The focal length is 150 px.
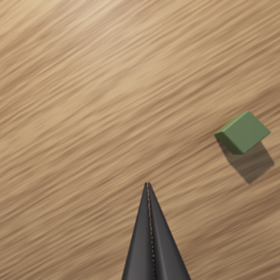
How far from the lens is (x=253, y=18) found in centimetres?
19.3

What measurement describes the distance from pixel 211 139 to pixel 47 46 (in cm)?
27.2

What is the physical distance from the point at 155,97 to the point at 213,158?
10.4 cm

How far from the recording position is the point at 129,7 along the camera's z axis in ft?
0.692

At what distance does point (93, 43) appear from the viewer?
211mm

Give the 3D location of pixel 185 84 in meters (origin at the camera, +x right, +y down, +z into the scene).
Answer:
(0.058, -0.072, 0.193)

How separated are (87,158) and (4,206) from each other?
14.0 cm

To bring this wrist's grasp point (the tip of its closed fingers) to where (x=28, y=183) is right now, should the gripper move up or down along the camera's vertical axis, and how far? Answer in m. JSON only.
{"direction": "down", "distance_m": 0.024}

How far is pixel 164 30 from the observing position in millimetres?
202

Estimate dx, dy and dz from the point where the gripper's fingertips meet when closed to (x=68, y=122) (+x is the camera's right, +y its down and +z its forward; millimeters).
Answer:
(-107, -63, 73)

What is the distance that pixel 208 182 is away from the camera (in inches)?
7.03

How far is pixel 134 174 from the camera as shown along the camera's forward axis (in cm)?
18.7

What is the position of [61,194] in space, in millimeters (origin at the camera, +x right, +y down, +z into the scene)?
(-106, 74, 193)

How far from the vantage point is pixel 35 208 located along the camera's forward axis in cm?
19.5

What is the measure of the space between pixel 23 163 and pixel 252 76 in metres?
0.324

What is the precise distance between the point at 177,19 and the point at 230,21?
66 mm

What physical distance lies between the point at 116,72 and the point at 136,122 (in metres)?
0.077

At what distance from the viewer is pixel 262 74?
0.185 m

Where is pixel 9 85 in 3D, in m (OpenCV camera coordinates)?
(-0.202, -0.085, 0.217)

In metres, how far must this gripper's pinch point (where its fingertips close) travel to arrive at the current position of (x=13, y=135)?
0.214

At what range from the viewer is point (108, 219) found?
18.5 cm
